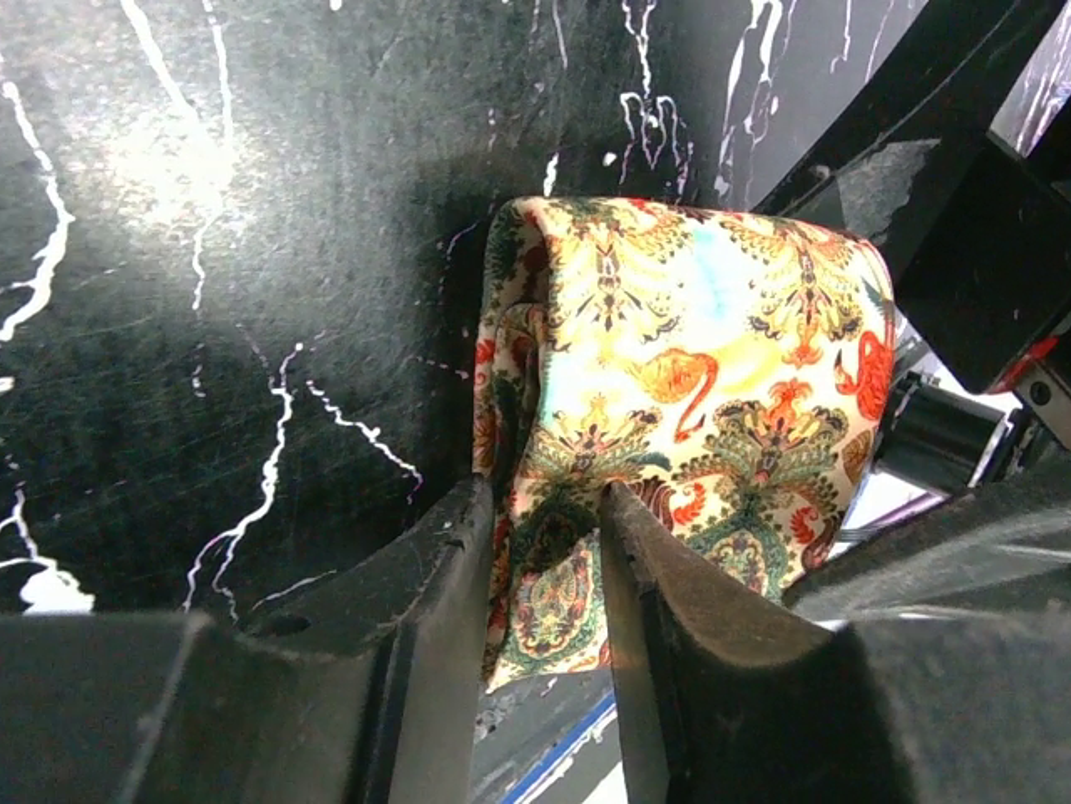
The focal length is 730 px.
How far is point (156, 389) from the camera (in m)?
0.093
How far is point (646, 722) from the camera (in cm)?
7.4
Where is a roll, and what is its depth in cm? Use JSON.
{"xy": [663, 404], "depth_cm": 12.6}
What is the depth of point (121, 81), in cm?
7.7
